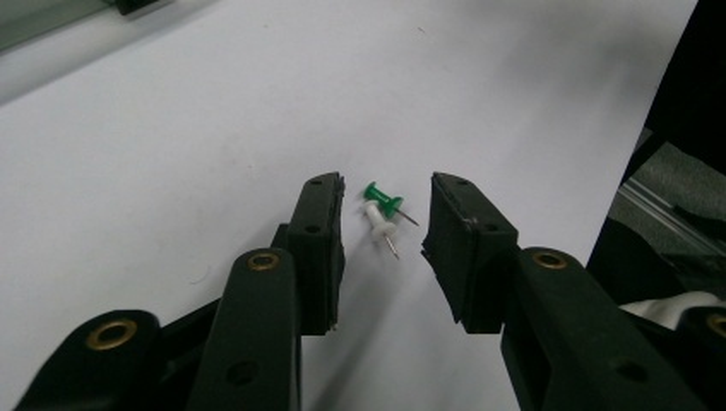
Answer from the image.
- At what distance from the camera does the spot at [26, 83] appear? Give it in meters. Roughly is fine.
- Around 0.13 m.
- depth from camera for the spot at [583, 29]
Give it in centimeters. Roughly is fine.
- The spot at [583, 29] sits about 23 cm away.
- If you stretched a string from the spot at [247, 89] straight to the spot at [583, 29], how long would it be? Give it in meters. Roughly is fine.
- 0.21 m
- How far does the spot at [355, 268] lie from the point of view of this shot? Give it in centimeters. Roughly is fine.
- The depth is 12 cm.
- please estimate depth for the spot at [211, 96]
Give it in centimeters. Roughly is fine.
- Its depth is about 15 cm.
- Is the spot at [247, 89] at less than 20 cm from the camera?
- yes
